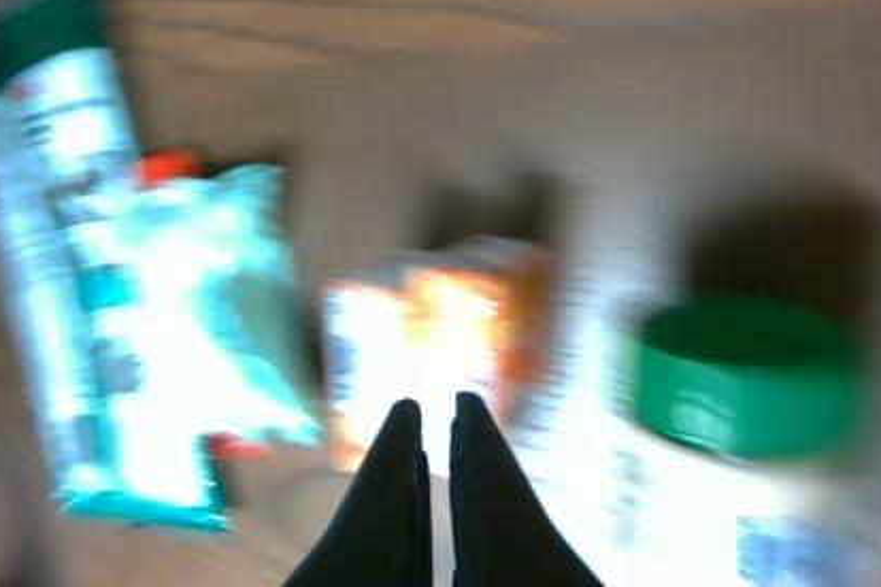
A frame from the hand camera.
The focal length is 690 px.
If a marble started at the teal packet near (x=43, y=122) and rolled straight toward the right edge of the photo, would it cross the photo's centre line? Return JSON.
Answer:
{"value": "yes"}
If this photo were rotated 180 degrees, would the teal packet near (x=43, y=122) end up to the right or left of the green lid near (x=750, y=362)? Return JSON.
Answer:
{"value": "right"}
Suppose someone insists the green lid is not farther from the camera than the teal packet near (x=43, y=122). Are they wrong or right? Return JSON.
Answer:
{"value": "right"}
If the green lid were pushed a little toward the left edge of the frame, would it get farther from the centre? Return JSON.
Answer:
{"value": "no"}
